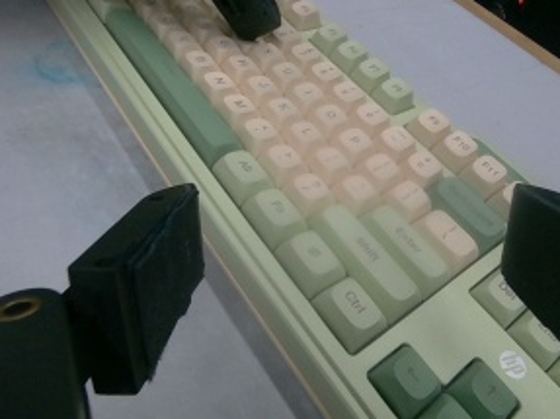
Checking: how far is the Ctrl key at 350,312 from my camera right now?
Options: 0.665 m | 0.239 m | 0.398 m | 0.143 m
0.143 m
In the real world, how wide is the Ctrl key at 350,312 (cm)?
1.7 cm
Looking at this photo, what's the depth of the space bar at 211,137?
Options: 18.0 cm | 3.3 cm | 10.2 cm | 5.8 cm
18.0 cm
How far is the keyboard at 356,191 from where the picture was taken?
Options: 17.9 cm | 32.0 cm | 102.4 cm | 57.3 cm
17.9 cm
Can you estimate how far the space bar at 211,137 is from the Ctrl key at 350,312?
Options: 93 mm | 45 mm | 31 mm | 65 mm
93 mm
